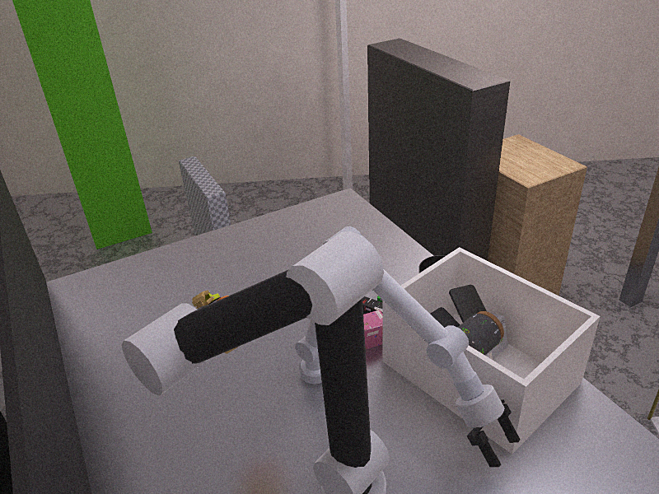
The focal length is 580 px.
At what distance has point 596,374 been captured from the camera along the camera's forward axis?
2.644 m

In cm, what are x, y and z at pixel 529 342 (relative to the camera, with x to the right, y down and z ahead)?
(52.0, 25.0, 152.0)

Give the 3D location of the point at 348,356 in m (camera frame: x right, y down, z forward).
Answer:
(0.031, 0.183, 0.973)

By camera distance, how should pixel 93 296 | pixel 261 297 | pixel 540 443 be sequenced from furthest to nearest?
1. pixel 93 296
2. pixel 540 443
3. pixel 261 297

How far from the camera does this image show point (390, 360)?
152.1cm

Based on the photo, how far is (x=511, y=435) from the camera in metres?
1.214

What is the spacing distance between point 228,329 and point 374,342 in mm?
736

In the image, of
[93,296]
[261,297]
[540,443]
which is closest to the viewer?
[261,297]

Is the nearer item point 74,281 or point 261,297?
point 261,297

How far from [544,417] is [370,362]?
0.446 meters

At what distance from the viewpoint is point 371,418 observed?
1402mm

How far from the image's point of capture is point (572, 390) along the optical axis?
142.9cm

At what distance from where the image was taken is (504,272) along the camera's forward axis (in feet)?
4.872

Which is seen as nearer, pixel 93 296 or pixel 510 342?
pixel 510 342

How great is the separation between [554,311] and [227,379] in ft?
2.763

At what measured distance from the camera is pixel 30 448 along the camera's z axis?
0.826 meters

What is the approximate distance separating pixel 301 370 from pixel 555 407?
623 mm

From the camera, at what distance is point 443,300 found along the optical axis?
1619mm

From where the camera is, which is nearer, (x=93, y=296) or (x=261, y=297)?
(x=261, y=297)

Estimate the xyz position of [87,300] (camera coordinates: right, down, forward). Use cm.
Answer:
(-76.1, 16.7, 183.6)

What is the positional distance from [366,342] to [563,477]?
57.1 cm

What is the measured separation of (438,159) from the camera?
2.590 metres

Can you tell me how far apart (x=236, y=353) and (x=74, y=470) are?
0.540 m
